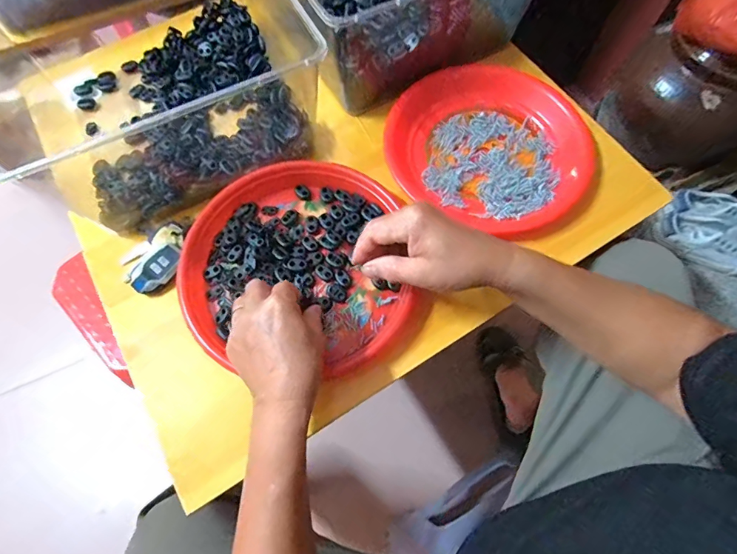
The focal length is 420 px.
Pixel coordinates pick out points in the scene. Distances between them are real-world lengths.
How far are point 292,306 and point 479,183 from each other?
265 mm

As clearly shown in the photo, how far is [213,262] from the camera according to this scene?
0.44m

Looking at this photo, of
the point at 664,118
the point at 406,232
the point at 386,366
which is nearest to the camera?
the point at 406,232

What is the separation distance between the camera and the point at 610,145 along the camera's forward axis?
499mm

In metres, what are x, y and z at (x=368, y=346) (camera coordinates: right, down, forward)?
(0.000, 0.068, 0.412)

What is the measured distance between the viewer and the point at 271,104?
1.689 ft

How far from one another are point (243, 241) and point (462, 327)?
0.25 m

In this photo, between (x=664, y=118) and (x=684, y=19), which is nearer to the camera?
(x=684, y=19)

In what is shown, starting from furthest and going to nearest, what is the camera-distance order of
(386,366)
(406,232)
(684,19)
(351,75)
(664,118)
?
(664,118)
(684,19)
(351,75)
(386,366)
(406,232)

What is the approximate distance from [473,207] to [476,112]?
0.13 m

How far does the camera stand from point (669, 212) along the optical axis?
2.895 feet

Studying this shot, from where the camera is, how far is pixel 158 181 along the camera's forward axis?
45.4 centimetres

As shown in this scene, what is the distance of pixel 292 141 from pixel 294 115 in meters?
0.04

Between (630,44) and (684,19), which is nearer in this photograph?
(684,19)

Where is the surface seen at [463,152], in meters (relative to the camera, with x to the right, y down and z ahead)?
(0.113, -0.147, 0.492)

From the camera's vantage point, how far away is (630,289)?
349 millimetres

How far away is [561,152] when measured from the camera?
1.616 ft

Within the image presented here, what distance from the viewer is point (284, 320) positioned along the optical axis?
0.33 meters

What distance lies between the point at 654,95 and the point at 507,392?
66.1 centimetres

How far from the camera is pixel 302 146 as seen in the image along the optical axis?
0.48 metres

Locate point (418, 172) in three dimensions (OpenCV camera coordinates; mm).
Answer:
(57, -120, 478)

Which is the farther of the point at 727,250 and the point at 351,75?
the point at 727,250

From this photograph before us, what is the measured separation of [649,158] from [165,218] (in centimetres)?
103.1
